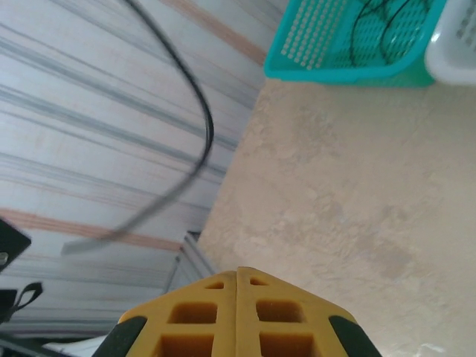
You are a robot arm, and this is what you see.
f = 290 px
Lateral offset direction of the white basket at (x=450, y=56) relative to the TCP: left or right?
Right.
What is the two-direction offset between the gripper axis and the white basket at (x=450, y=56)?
0.188 metres to the right and 0.052 metres up.
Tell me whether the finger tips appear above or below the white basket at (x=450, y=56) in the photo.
Below.
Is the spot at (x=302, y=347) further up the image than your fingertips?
No.
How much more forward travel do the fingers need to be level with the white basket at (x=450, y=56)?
0.214 metres.
